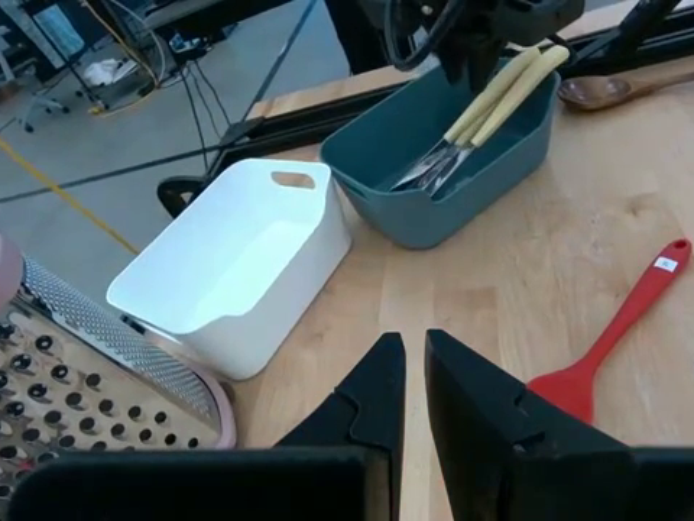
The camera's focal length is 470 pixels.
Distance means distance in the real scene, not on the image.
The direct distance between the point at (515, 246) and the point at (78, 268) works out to 98.4 in.
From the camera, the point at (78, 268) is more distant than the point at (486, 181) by 78.8 in.
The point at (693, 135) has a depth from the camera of 15.7 in.
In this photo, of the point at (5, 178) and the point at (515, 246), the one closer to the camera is the point at (515, 246).
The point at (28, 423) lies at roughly 9.5 in from the camera.
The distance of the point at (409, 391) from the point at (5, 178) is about 177.0 in.
